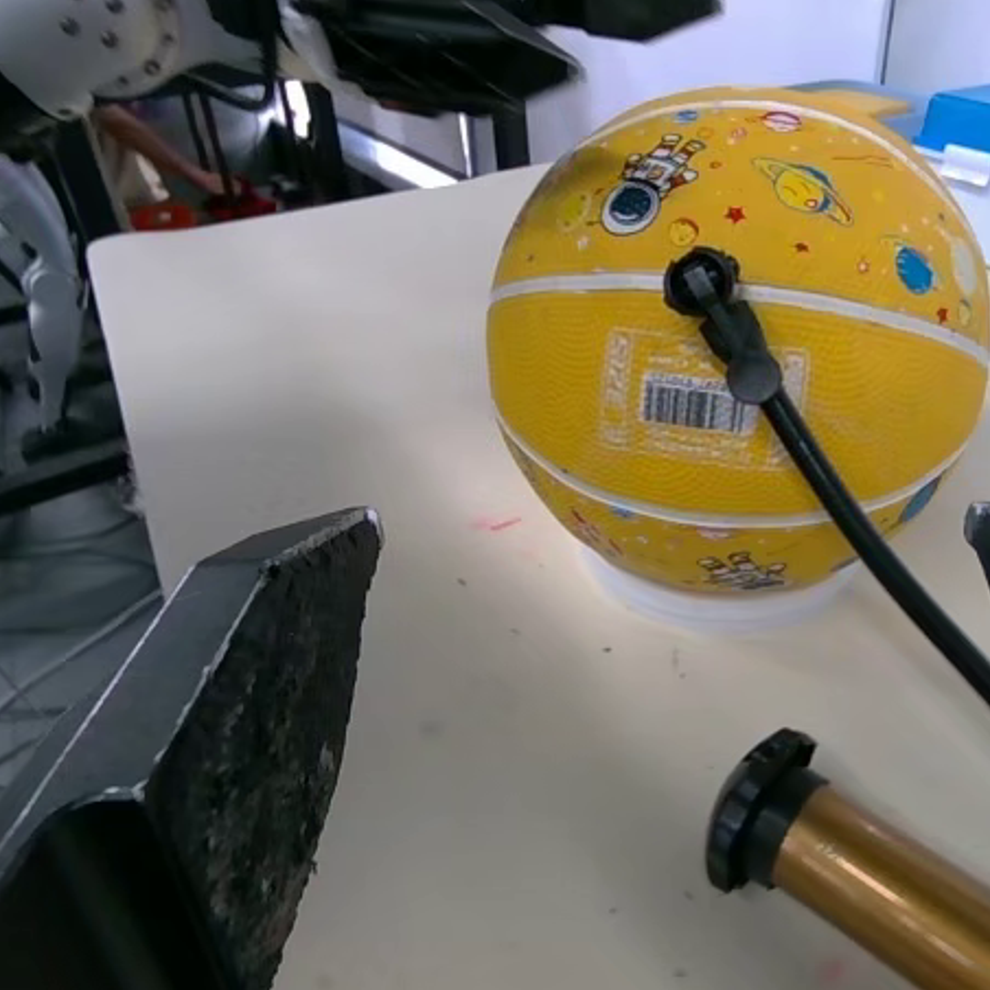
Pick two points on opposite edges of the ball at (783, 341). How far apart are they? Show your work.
Actual size ≈ 14.9 cm
Edge pixels: (489, 341), (988, 341)
Apparent size = 988 - 489 = 499 px
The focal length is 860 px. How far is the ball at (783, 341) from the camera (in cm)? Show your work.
Distance = focal length · actual size / apparent size = 860 · 14.9 / 499 = 25.7 cm
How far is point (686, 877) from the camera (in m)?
0.227
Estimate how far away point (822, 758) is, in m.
0.256
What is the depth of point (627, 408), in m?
0.237
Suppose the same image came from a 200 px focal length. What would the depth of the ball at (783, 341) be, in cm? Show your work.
Distance = focal length · actual size / apparent size = 200 · 14.9 / 499 = 6.0 cm
